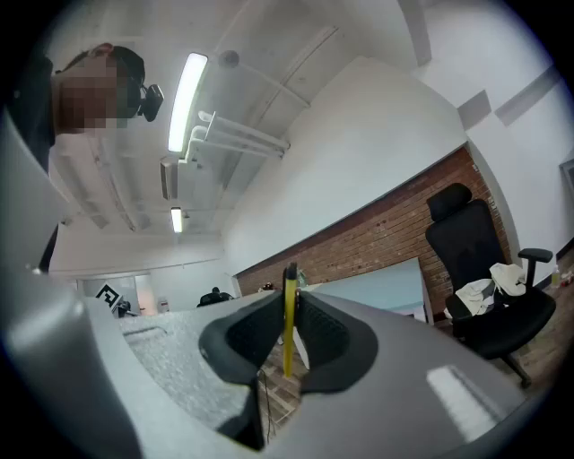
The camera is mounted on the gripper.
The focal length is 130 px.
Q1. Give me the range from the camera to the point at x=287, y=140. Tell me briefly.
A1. From the viewpoint of this photo, the point at x=287, y=140 is 187.8 centimetres away.

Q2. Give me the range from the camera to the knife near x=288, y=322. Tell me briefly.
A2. From the viewpoint of this photo, the knife near x=288, y=322 is 9.8 centimetres away.

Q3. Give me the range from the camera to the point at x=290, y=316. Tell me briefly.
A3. From the viewpoint of this photo, the point at x=290, y=316 is 9.8 centimetres away.

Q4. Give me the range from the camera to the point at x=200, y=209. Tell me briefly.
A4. From the viewpoint of this photo, the point at x=200, y=209 is 302.8 centimetres away.

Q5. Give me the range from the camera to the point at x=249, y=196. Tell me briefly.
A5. From the viewpoint of this photo, the point at x=249, y=196 is 280.2 centimetres away.

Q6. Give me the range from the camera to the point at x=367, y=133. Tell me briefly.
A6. From the viewpoint of this photo, the point at x=367, y=133 is 108.2 centimetres away.

